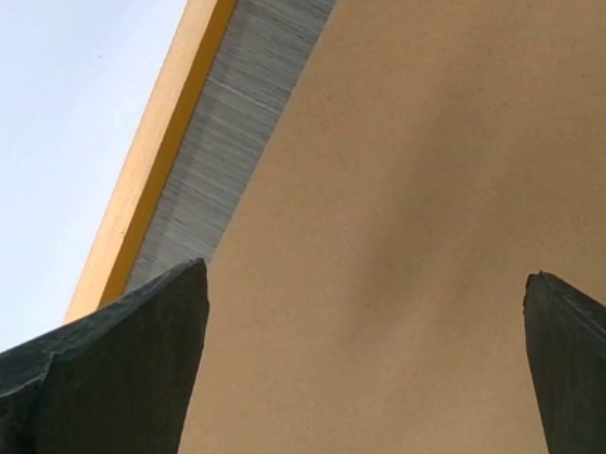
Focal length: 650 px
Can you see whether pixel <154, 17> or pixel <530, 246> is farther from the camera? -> pixel <154, 17>
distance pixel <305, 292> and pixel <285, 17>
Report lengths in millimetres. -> 140 mm
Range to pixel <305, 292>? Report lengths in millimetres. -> 321 mm
